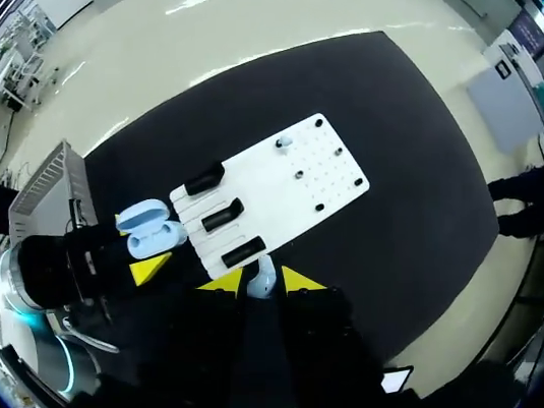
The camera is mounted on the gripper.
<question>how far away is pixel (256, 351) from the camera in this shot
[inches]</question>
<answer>11.6 in</answer>
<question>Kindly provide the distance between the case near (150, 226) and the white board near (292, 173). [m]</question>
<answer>0.233 m</answer>
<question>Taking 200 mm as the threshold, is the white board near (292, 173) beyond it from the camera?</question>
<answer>Yes</answer>
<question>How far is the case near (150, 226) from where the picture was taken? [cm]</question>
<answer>15.3 cm</answer>
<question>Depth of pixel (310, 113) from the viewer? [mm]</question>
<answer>360 mm</answer>
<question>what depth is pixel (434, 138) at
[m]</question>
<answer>0.368 m</answer>
